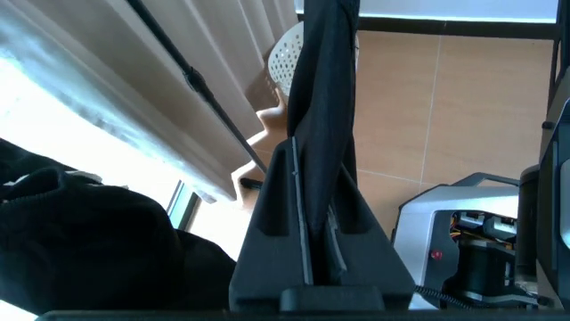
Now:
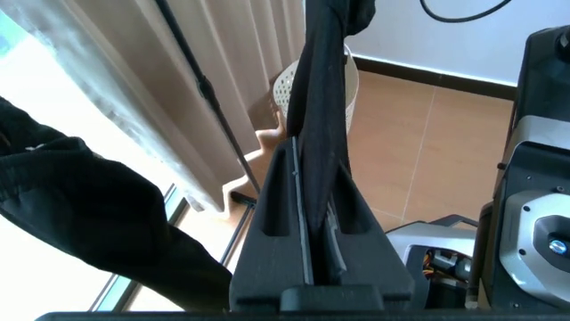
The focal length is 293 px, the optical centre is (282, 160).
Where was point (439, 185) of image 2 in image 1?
[456, 142]
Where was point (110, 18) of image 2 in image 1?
[75, 16]
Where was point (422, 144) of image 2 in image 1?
[433, 100]
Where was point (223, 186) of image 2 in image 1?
[232, 174]
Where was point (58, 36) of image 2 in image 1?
[18, 46]
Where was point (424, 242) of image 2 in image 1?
[448, 206]
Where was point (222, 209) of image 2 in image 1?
[234, 198]
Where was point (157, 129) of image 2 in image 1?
[151, 131]
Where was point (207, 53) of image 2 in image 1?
[190, 38]
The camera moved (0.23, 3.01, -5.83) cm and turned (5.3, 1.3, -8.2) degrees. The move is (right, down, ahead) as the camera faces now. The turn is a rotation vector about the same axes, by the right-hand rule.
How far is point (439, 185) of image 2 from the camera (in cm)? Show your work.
Match in image 1: (456, 142)
Lens distortion: small
With the camera's turn undone = (456, 142) rotated by (-5.3, -1.3, 8.2) degrees = (446, 193)
Shift in y = 193 - 185 = 8 px, too small to triangulate
Depth by eye ≈ 131.9 cm
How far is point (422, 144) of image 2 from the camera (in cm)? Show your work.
Match in image 1: (433, 100)
Lens distortion: small
With the camera's turn undone = (433, 100) rotated by (-5.3, -1.3, 8.2) degrees = (428, 149)
Shift in x = 428 - 422 = 6 px, too small to triangulate
Depth by eye ≈ 144.0 cm
